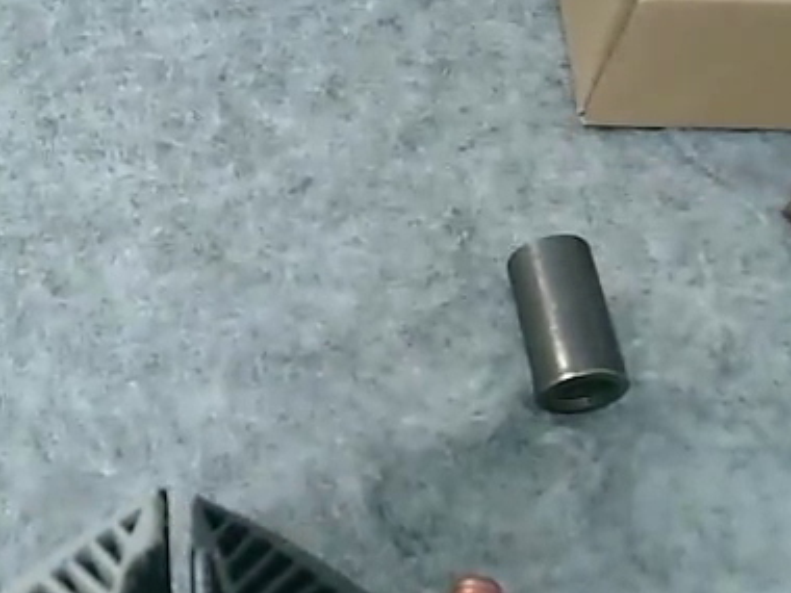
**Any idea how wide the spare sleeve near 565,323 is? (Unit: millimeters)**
15 millimeters

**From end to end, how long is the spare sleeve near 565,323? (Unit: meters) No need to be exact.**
0.03 meters

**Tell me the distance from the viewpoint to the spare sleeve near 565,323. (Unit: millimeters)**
174 millimeters

